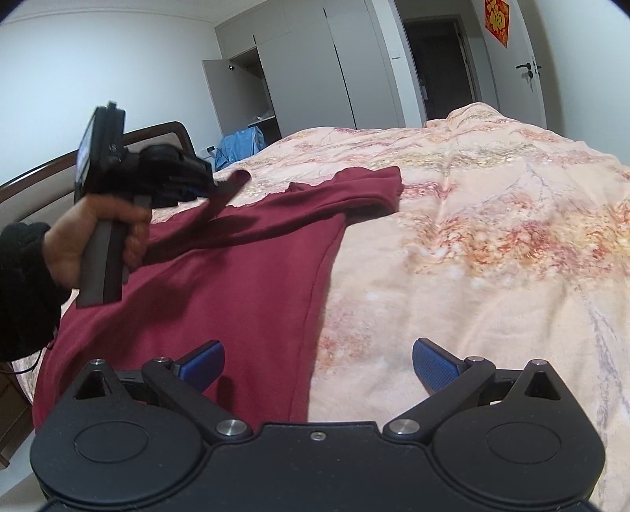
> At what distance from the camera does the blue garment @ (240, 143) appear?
Estimated at 262.7cm.
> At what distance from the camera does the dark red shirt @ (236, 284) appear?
Estimated at 24.4cm.
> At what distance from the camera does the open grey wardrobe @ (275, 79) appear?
Estimated at 263.5cm.
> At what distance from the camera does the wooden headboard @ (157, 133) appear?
Estimated at 183.1cm.
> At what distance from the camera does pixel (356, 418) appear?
Estimated at 12.1cm.
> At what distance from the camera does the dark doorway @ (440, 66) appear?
Estimated at 315.5cm.
